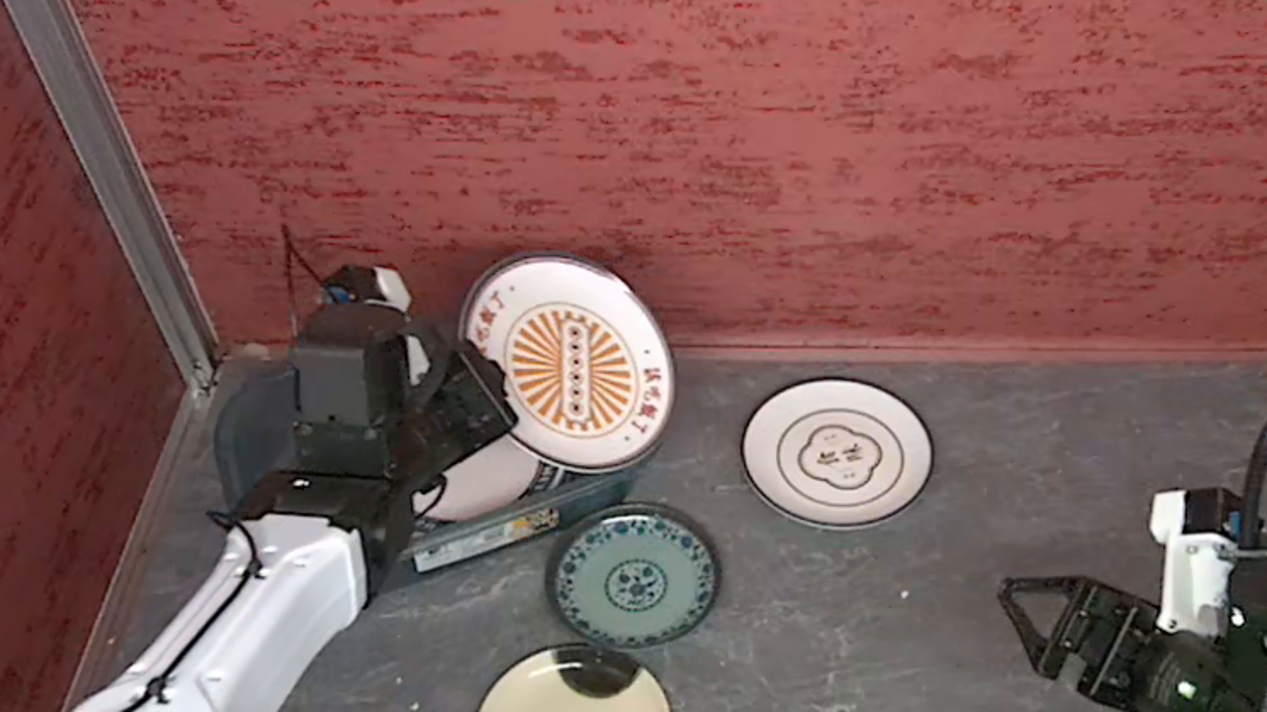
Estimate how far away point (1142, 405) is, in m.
1.222
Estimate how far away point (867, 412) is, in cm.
119.3
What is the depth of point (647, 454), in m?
0.951
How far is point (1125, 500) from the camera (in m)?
1.142
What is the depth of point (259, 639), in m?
0.551
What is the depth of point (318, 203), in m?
1.144
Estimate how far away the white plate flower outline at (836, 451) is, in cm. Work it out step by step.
Real size ~ 18.8 cm
Endpoints: (737, 451), (936, 451)
Size in the image = 936 - 737 = 199 px
Focal length ~ 1230 px
Distance = focal length * real size / size in the image = 1230 * 18.8 / 199 = 116.2 cm
